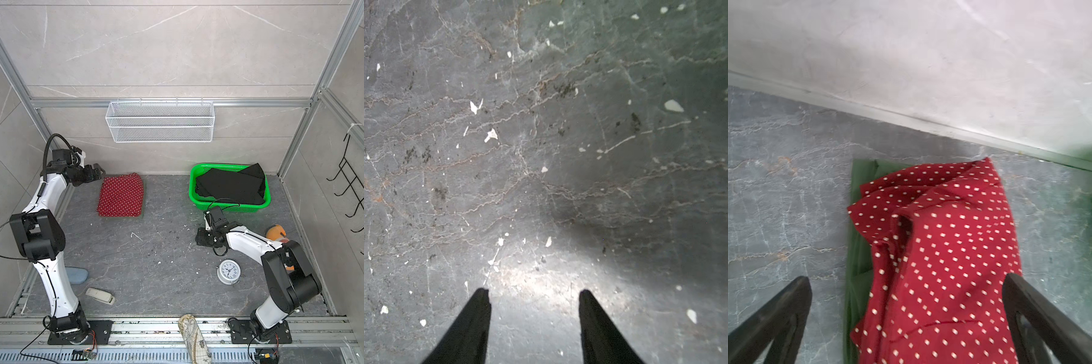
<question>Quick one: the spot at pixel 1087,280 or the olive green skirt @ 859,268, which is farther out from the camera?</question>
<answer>the spot at pixel 1087,280</answer>
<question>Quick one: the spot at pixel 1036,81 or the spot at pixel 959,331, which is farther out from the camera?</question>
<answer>the spot at pixel 1036,81</answer>
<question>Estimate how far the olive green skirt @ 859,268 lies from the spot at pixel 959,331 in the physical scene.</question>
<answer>approximately 12 cm</answer>
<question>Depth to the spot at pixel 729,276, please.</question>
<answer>approximately 20 cm</answer>
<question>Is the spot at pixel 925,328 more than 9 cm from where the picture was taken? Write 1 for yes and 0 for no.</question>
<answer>1</answer>
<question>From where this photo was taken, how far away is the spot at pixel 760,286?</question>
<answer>approximately 21 cm</answer>
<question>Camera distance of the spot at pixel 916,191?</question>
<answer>approximately 23 cm</answer>
